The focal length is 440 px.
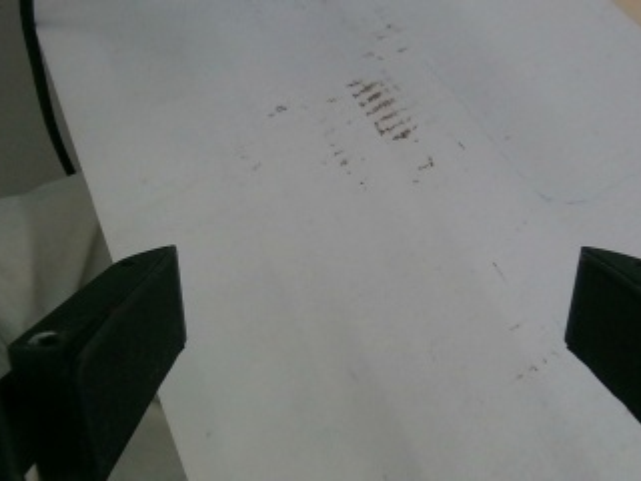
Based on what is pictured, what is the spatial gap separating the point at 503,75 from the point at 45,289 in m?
0.485

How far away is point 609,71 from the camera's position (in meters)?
0.373

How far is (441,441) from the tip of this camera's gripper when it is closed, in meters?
0.193

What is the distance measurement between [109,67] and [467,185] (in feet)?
1.070

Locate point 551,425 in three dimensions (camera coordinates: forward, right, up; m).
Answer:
(0.258, 0.140, -0.112)

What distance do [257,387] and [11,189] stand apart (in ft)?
3.693

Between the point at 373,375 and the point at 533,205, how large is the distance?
0.175 m

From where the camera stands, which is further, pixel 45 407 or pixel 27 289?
pixel 27 289

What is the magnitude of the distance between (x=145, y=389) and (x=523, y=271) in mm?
281

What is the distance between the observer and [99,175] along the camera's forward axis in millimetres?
343

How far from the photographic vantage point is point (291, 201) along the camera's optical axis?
1.076 feet

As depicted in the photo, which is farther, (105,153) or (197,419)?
(105,153)

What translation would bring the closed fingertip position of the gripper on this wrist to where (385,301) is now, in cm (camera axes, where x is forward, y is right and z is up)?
(18.1, 3.2, -3.5)

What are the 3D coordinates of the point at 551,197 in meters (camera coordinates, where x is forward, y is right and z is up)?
(0.322, 0.175, 0.033)

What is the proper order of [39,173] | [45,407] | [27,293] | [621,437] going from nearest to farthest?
[45,407]
[621,437]
[27,293]
[39,173]

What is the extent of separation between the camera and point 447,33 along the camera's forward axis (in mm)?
396

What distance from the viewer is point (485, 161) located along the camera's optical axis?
0.337 meters

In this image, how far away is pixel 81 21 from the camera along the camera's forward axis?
415mm

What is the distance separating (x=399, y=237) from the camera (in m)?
0.313

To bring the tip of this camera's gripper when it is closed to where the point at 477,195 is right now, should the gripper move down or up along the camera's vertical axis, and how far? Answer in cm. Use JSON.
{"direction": "up", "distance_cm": 4.0}

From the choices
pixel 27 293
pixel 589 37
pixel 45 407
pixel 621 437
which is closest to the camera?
pixel 45 407

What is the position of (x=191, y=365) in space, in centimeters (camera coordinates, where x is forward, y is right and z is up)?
(28.1, -8.2, -8.0)

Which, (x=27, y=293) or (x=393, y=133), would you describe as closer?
(x=393, y=133)

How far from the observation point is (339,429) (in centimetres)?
26.1

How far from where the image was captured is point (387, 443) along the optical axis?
0.844 feet

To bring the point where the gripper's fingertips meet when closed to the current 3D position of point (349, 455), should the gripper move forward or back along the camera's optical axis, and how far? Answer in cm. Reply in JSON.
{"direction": "forward", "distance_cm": 14.3}

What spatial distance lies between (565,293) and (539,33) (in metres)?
0.253
